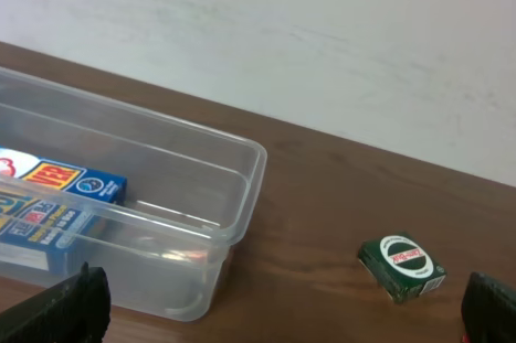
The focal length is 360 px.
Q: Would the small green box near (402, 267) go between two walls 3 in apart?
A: Yes.
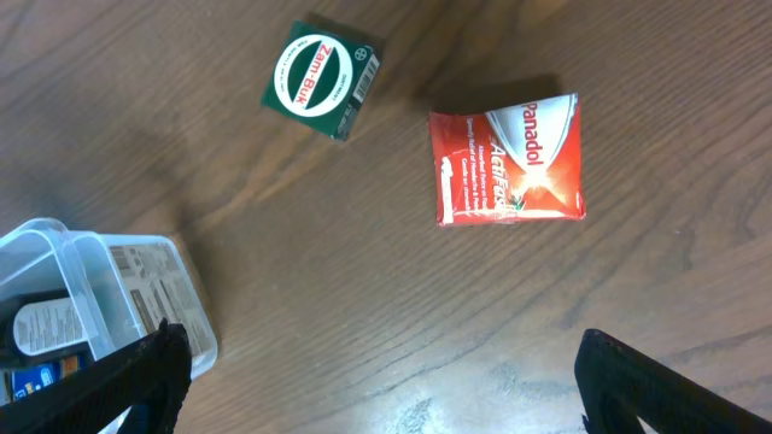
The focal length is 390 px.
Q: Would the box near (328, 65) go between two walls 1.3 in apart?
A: No.
